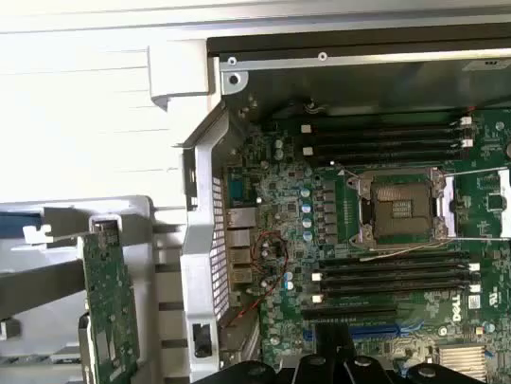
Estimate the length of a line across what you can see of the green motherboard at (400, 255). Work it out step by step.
Physical size ≈ 25.2 cm
Edges: (252, 258), (509, 254)
Size in pixels = √((509 - 252)² + (258 - 254)²) = 257 px
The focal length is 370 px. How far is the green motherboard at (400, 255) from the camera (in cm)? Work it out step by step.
Depth = focal length × physical size / size in pixels = 370 × 25.2 / 257 = 36.3 cm
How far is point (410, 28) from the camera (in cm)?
20.4
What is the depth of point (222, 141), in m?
0.231
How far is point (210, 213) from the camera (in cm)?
22.3
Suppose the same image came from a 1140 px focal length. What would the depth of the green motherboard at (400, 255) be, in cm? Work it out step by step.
Depth = focal length × physical size / size in pixels = 1140 × 25.2 / 257 = 111.8 cm
